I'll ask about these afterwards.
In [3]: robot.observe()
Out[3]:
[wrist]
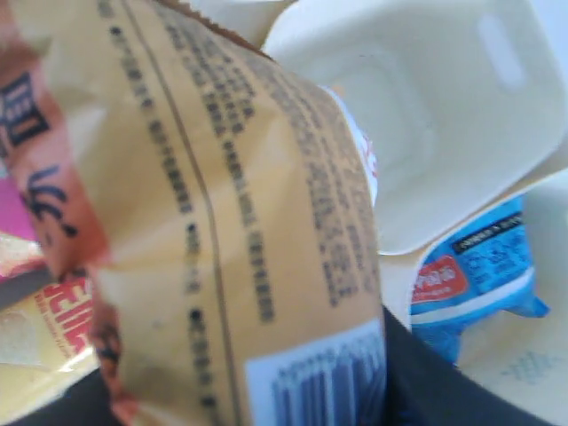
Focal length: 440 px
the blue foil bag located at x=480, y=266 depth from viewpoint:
14.9 inches
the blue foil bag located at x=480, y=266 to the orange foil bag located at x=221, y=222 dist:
14.7 inches
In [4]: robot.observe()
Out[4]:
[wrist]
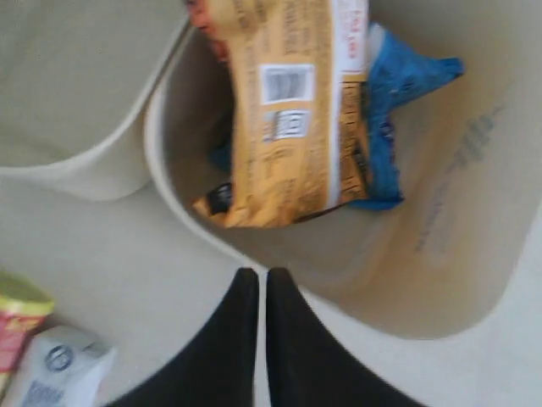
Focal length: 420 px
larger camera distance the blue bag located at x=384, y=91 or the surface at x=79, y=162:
the blue bag located at x=384, y=91
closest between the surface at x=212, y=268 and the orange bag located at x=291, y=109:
the orange bag located at x=291, y=109
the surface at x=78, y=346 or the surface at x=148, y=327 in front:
the surface at x=78, y=346
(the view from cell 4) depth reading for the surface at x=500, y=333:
12.8 inches
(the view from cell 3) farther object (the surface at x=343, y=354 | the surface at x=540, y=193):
the surface at x=540, y=193
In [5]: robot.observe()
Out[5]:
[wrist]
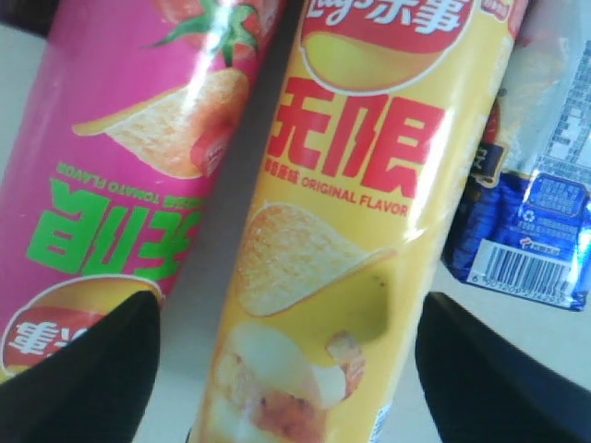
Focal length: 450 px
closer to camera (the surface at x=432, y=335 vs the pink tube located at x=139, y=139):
the surface at x=432, y=335
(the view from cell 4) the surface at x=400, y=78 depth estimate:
10.3 inches
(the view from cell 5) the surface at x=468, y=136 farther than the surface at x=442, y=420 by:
1.3 inches
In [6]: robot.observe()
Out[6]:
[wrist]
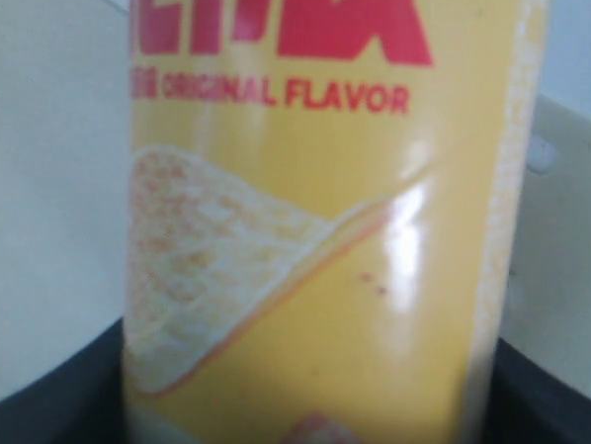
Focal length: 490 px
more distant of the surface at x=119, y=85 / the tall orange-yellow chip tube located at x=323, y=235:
the surface at x=119, y=85
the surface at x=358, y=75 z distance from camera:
2.3 inches
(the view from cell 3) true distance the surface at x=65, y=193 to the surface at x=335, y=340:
1.6 inches
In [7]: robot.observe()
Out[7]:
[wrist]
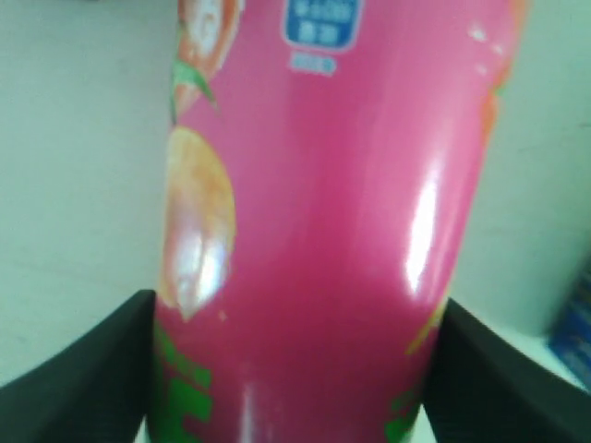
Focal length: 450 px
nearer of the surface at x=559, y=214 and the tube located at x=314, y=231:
the tube located at x=314, y=231
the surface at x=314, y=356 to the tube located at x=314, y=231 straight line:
0.9 inches
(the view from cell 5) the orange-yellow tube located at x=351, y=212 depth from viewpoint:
4.9 inches
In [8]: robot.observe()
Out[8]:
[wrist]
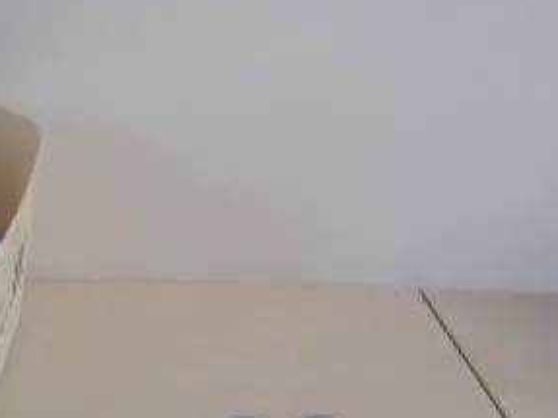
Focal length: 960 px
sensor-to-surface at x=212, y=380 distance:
25.5 inches
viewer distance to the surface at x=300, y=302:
29.8 inches
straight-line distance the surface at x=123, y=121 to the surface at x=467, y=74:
10.0 inches
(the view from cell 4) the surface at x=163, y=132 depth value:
7.3 inches
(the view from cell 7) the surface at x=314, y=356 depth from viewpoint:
3.2 inches
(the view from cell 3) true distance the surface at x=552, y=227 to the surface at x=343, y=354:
17.3 inches
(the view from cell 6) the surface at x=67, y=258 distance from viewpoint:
14.9 inches
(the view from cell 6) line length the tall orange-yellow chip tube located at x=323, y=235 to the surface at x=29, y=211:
16.0 inches
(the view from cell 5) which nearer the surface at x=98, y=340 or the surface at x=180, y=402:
the surface at x=98, y=340
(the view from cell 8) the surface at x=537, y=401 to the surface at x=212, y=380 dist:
9.3 inches
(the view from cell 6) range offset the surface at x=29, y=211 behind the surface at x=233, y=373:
13.2 inches
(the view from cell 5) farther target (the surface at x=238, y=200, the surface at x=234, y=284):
the surface at x=238, y=200
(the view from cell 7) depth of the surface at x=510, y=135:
5.7 inches
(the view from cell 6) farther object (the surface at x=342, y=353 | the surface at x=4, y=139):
the surface at x=4, y=139
